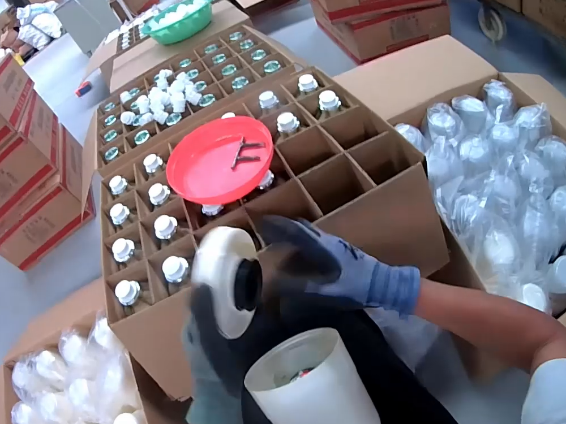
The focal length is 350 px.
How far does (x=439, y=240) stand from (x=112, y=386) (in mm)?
792

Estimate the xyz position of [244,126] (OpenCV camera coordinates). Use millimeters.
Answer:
(-86, -196, 782)

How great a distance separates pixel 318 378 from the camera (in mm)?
339

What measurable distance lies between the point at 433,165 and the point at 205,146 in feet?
1.80

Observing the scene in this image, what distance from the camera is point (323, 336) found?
0.46 metres

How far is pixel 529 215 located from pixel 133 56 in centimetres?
172.0

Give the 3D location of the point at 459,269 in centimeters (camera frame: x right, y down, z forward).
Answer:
(38.8, 11.9, 67.8)

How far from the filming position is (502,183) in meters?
0.72

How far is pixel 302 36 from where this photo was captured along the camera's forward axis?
6.900 feet

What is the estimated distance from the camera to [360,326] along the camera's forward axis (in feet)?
1.52

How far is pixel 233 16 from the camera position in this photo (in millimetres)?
1359

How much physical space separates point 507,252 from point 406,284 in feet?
1.48

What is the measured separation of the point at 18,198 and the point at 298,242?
1.56 meters

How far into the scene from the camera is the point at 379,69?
1.22 metres

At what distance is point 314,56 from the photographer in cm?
210.3

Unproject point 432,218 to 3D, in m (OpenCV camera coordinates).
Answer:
(0.298, 0.012, 0.642)

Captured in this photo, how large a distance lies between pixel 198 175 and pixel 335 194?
29.1cm

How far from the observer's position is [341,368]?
0.36 meters
